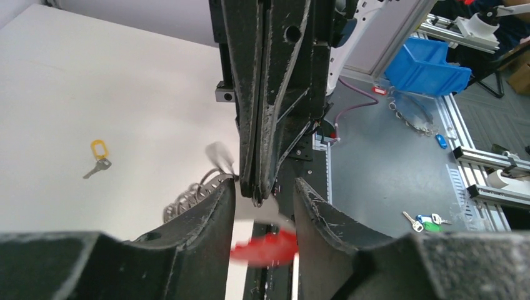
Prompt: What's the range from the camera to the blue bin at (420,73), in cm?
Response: 80.5

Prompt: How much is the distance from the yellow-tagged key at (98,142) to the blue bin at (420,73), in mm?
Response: 879

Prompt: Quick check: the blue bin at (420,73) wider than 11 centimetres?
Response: yep

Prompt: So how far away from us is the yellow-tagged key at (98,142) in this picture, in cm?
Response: 55.5

